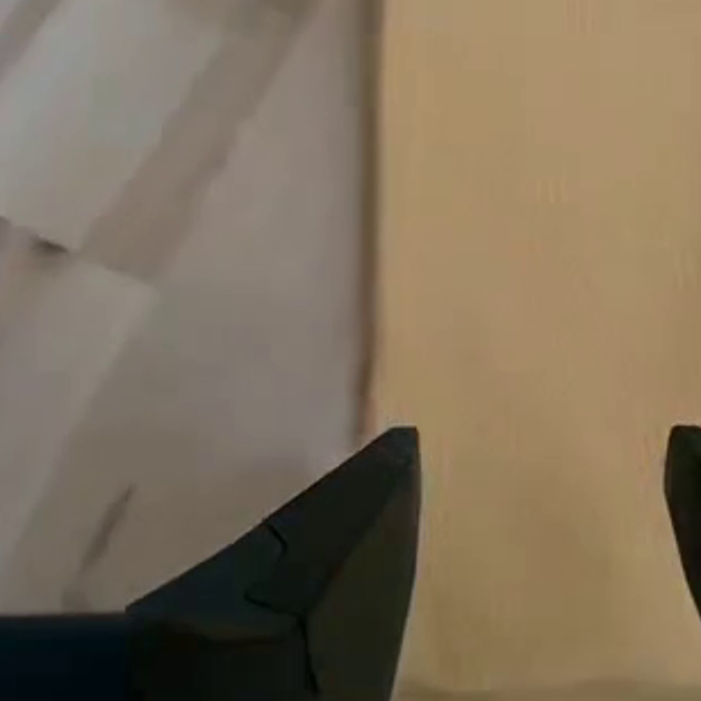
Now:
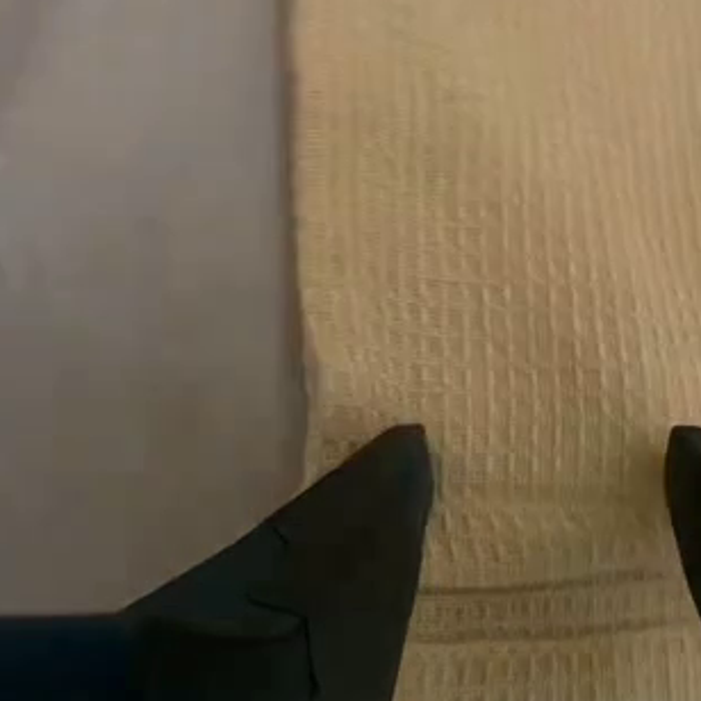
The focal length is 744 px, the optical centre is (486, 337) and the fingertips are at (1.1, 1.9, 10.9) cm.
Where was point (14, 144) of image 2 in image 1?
[174, 283]
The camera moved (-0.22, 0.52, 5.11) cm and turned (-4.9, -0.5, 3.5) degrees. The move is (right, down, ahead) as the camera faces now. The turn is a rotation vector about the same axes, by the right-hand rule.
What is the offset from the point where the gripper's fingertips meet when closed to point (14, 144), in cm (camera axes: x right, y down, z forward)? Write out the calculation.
In image 1: (174, 283)
Lens distortion: small
Without the rotation = (174, 283) rotated by (4.9, 0.5, -3.5) degrees = (174, 238)
Disparity in x = 174 - 14 = 160 px
Pixels from centre = 174 - 486 = -312 px
Depth = (focal length × move right - pixels from centre × move ahead) / disparity = (744 × (-0.22) - (-312) × 5.11) / 160 = (-163.68 - (-1594.32)) / 160 = 1430.64 / 160 = 8.9 cm
Right of the camera = (x - centre x) × depth / focal length = (14 - 486) × 8.9 / 744 = -5.6 cm
Down from the camera = (y - centre y) × depth / focal length = (144 - 337) × 8.9 / 744 = -2.3 cm
Offset = (right, down, depth) - fingertips = (-5.6, -2.3, 8.9) - (1.1, 1.9, 10.9) = (-6.7, -4.2, -2.0) cm
Is that point where the fingertips would close? no
